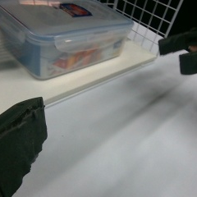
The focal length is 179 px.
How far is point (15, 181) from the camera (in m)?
0.062
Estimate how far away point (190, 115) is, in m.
0.299
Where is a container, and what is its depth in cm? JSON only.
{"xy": [61, 37], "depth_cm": 21.4}
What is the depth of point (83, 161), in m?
0.189
